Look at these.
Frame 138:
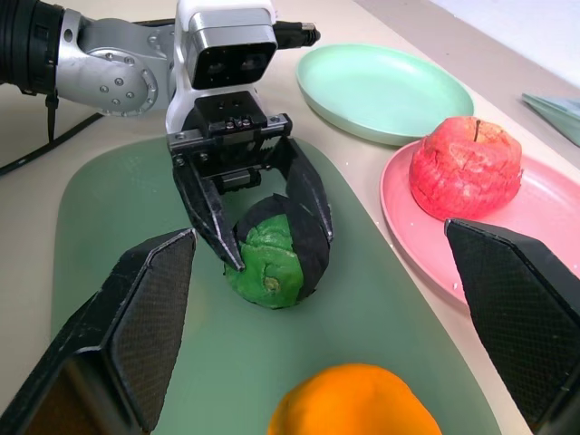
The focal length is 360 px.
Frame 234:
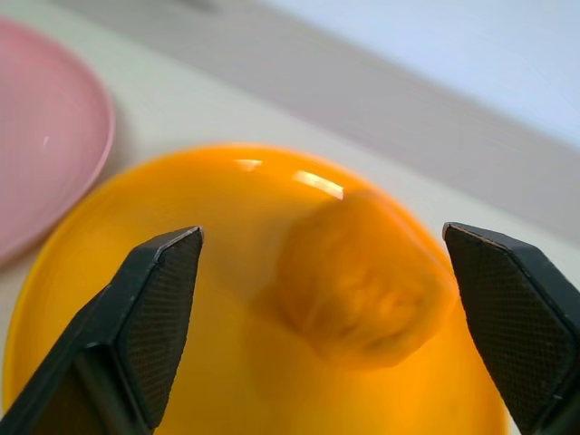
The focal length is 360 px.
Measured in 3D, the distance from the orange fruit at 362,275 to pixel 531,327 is 0.077 meters.
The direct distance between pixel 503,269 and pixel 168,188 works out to 0.159 meters.
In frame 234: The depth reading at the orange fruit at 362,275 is 0.142 meters.
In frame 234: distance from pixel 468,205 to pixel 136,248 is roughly 0.276 meters
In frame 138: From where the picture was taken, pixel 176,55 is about 0.195 meters away.
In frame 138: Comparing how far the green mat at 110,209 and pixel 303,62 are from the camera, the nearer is the green mat at 110,209.
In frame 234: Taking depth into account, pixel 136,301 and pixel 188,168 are 0.146 meters apart.
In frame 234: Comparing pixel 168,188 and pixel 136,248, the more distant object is pixel 168,188.
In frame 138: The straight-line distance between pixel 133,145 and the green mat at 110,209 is 0.073 meters.
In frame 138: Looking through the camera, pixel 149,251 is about 0.077 meters away.
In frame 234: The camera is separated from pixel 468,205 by 0.287 meters.
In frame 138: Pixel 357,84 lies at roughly 0.434 meters from the camera.
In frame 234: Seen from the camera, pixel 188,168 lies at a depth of 0.200 meters.
